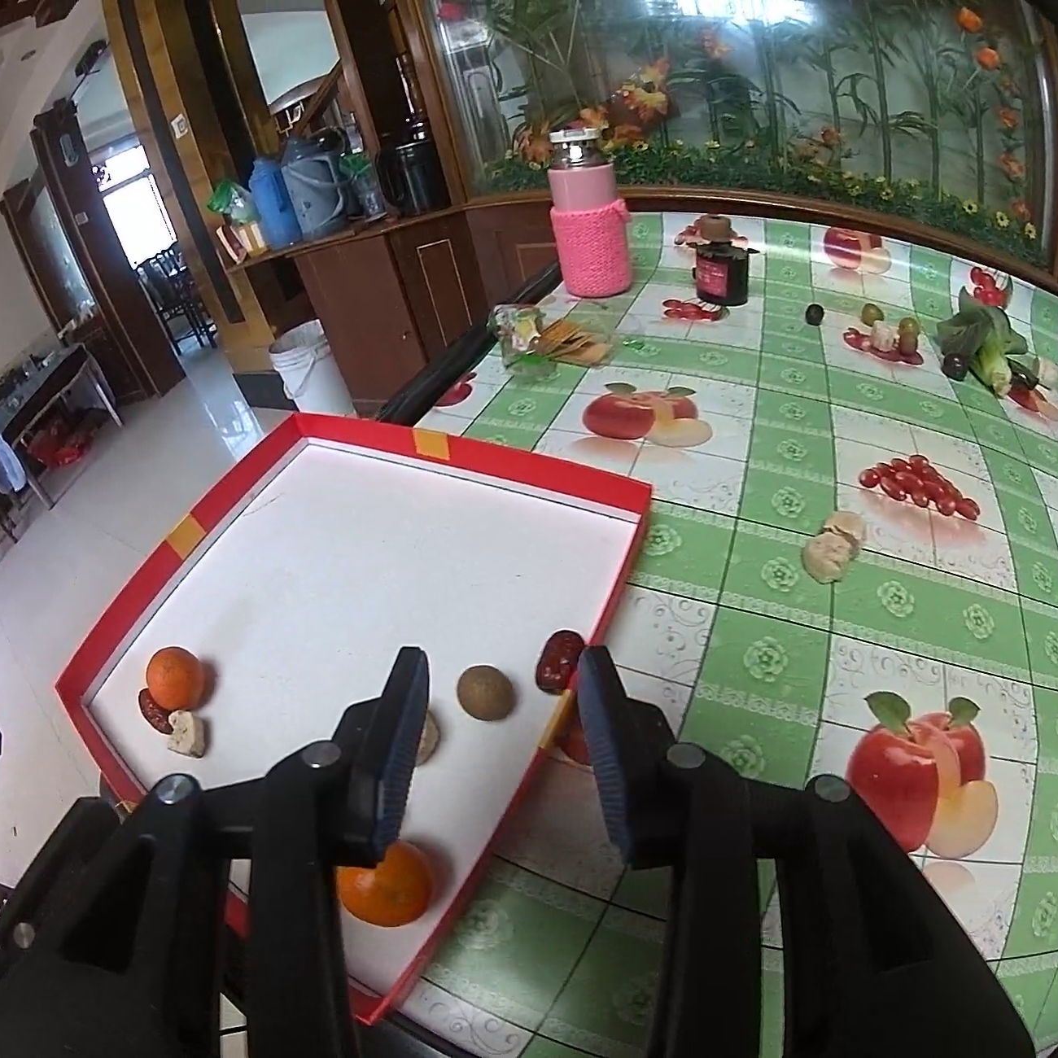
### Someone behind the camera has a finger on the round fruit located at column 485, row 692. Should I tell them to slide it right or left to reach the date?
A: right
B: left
B

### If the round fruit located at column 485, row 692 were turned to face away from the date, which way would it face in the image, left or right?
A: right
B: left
A

